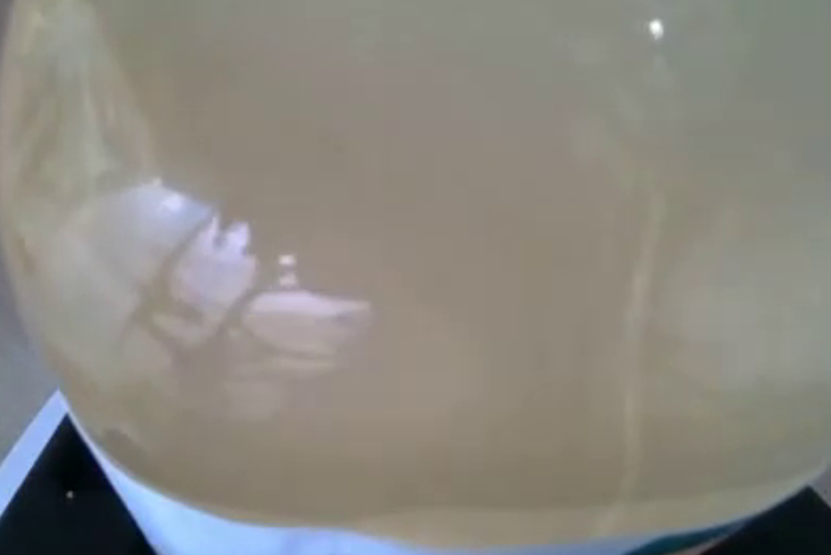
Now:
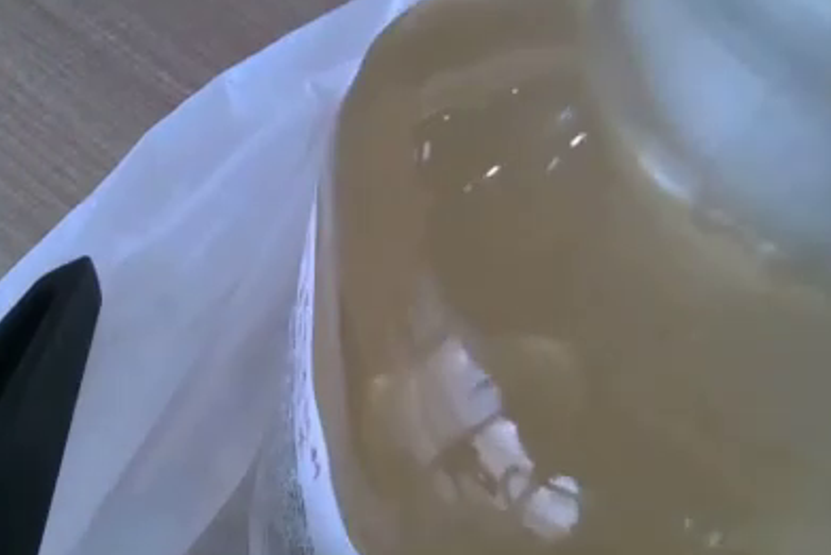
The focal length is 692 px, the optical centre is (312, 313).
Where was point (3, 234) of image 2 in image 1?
[19, 333]
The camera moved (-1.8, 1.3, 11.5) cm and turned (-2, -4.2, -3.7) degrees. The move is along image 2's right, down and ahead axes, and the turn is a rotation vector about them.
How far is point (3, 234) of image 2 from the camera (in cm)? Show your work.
Match in image 1: (19, 333)
Lens distortion: small
Without the rotation = (19, 333) rotated by (2, 4.2, 3.7) degrees = (77, 292)
Disparity in x = 77 - 3 = 74 px
Pixels from centre = 77 - 312 = -235 px
Depth = (focal length × move right - pixels from centre × move ahead) / disparity = (692 × (-1.8) - (-235) × 11.5) / 74 = (-1245.6 - (-2702.5)) / 74 = 1456.9 / 74 = 19.7 cm
